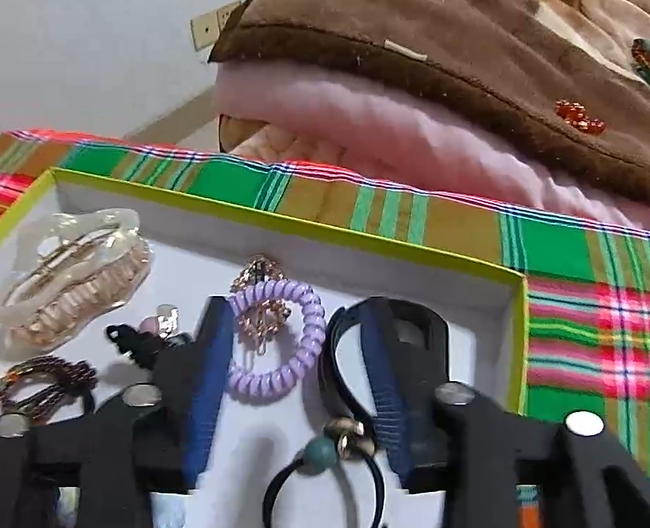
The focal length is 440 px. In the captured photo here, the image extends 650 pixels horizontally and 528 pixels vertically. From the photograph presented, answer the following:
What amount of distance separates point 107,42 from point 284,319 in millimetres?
934

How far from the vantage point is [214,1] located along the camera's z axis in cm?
99.0

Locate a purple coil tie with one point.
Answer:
(276, 340)

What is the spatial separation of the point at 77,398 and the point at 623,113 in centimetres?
52.1

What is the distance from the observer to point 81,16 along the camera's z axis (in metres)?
0.733

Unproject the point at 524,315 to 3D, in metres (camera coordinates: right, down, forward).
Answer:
(0.081, 0.023, 0.167)

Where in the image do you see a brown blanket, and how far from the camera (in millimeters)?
(513,27), 415 millimeters

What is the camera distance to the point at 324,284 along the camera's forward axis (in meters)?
0.218

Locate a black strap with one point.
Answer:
(348, 365)

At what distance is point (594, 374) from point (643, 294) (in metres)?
0.064

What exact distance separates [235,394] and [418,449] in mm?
125

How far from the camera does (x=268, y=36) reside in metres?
0.383

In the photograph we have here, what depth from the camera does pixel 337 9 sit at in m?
0.382

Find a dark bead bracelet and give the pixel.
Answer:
(45, 383)

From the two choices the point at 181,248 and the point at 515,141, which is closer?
the point at 181,248

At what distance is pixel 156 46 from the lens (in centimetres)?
93.1

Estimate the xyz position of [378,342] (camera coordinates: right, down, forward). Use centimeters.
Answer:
(1.3, 2.0, 10.8)

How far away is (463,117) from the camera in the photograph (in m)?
0.337

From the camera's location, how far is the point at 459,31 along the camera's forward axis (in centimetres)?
38.0

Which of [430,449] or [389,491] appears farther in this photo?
[389,491]

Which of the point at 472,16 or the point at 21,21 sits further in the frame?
the point at 21,21
